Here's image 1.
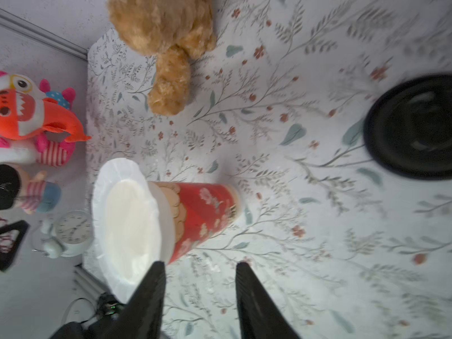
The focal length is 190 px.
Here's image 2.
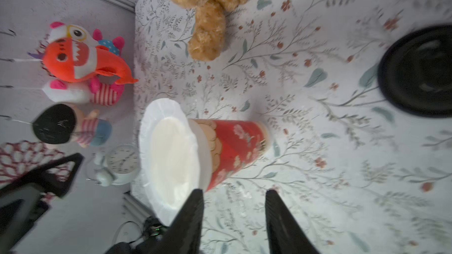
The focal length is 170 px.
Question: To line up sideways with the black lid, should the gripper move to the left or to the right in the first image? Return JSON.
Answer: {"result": "right"}

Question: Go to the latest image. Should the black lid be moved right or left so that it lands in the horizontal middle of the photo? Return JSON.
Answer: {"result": "left"}

